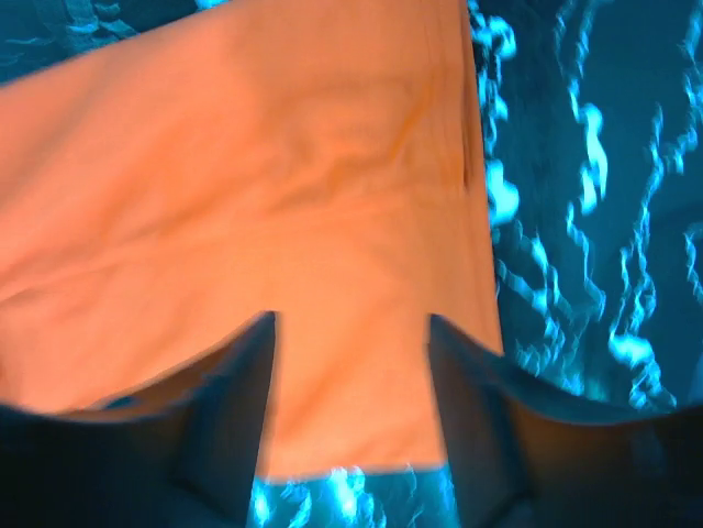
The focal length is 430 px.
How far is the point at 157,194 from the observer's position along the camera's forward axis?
248 mm

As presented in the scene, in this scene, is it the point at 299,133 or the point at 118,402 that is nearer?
the point at 118,402

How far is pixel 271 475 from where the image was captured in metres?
0.350

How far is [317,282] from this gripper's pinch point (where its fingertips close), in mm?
119

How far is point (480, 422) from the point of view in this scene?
8.6 cm

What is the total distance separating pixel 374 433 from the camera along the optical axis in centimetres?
31.4

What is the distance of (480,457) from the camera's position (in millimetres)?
86

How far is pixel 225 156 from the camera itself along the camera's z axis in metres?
0.236

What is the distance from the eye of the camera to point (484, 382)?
0.087m

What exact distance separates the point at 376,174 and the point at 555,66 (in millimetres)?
102

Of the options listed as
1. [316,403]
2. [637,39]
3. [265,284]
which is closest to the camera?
[637,39]

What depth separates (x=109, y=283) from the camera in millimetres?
270

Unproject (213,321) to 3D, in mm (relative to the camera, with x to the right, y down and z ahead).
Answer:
(-93, 35, 282)

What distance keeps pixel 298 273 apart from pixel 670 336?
0.771 ft

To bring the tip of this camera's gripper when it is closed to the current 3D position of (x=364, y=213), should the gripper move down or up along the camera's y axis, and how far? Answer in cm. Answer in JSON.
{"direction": "up", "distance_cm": 5.0}

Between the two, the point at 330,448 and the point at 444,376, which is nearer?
the point at 444,376

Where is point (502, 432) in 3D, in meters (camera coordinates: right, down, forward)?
(0.025, 0.028, 0.073)

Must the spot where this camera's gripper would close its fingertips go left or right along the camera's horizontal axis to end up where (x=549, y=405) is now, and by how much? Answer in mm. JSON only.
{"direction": "right", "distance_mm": 35}

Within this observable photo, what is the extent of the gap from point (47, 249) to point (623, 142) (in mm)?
336

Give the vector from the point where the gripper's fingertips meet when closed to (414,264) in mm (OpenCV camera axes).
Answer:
(36, -22, 105)

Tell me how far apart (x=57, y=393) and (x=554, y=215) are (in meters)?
0.358

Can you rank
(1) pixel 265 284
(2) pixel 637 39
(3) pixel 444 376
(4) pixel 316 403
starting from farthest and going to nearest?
(4) pixel 316 403, (1) pixel 265 284, (2) pixel 637 39, (3) pixel 444 376

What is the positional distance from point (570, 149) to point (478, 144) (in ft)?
0.159

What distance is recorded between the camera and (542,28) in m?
0.203

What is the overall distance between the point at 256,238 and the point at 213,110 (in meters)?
0.072

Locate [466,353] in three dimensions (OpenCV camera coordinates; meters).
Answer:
(0.027, 0.021, 0.104)

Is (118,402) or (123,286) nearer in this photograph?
(118,402)
